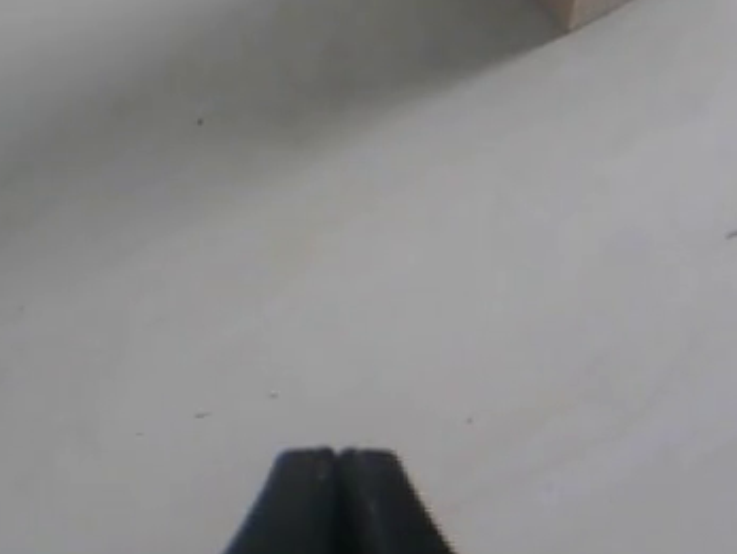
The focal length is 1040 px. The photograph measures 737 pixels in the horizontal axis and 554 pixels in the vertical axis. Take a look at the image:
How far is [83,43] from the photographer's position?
33.5 centimetres

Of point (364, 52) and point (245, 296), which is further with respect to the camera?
point (364, 52)

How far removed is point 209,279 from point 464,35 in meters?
0.114

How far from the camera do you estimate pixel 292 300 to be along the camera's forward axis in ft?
0.972

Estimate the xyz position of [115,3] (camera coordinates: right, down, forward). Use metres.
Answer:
(-0.083, -0.090, 0.341)

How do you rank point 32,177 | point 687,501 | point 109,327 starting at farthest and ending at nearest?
point 32,177 > point 109,327 > point 687,501

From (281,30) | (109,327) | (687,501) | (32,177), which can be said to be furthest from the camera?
(281,30)

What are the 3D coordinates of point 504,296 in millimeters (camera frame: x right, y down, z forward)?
(38, 5, 295)

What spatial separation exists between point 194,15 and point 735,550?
225mm

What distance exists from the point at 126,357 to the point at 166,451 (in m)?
0.030

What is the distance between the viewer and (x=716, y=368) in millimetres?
286

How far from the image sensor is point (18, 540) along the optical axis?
0.270 m

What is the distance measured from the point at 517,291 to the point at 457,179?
0.040 meters

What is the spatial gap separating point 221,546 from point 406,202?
111mm

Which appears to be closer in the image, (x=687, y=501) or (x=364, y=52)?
(x=687, y=501)

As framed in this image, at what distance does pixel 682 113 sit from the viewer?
0.319m

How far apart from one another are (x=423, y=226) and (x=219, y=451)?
8.7 centimetres

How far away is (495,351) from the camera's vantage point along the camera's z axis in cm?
28.9

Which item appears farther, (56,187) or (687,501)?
(56,187)

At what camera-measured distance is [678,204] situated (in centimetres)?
30.6

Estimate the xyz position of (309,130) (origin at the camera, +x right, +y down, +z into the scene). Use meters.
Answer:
(-0.018, -0.045, 0.319)

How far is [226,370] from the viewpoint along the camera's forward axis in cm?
28.8

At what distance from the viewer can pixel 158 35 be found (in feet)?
1.101
